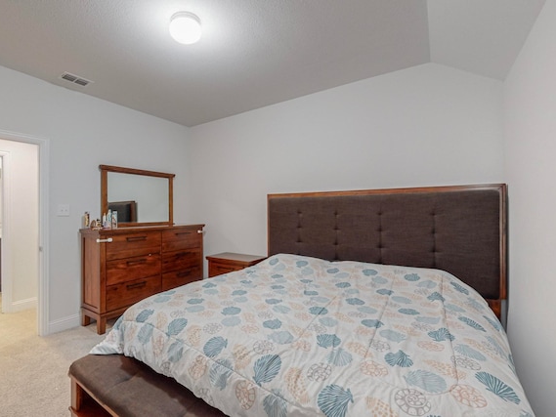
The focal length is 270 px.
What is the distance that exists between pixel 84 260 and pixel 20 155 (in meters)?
1.69

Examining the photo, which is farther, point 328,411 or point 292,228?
point 292,228

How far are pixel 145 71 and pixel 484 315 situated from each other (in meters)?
3.05

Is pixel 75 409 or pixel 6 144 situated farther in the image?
pixel 6 144

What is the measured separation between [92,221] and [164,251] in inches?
32.7

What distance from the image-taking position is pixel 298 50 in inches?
83.8

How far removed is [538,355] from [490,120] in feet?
5.31

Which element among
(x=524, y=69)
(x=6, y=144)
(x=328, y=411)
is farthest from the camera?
(x=6, y=144)

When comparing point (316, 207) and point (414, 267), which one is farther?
point (316, 207)

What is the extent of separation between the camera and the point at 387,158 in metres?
2.54

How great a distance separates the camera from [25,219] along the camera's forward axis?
10.7 feet

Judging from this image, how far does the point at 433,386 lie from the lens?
2.76 feet

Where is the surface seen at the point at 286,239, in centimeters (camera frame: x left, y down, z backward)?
(-9, 33, -290)

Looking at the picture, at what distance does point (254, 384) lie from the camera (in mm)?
914

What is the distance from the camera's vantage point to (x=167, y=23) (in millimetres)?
1763

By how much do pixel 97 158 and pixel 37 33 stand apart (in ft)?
4.45

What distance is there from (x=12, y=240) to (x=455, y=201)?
4756 millimetres

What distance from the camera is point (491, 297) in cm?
206

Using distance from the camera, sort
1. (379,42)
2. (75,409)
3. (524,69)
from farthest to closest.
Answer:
(379,42)
(524,69)
(75,409)

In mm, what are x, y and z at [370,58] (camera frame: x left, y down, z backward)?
(-754, -1233, -2268)

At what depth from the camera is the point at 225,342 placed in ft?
3.58

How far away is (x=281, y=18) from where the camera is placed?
69.6 inches

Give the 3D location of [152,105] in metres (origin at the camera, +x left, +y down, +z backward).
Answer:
(1.50, -1.23, -3.18)
